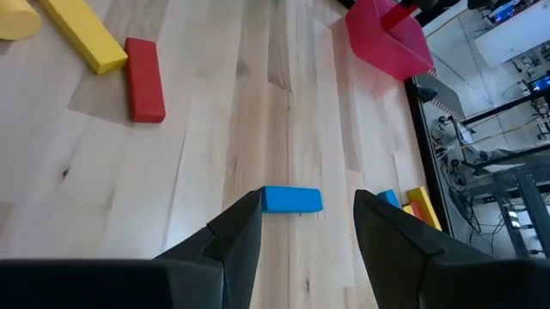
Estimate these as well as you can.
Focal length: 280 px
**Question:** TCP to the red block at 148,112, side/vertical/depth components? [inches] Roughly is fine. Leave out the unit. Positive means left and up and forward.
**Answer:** (5, 0, 5)

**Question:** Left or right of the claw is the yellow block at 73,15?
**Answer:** left

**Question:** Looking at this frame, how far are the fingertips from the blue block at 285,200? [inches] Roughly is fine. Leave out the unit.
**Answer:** 7

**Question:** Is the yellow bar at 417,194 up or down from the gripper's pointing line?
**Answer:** down

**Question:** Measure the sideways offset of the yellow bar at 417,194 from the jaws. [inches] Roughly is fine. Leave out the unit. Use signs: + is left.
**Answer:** -8

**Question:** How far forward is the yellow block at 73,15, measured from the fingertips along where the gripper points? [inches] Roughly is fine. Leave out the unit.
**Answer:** 6

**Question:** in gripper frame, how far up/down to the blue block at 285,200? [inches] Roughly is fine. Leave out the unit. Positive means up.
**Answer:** -3

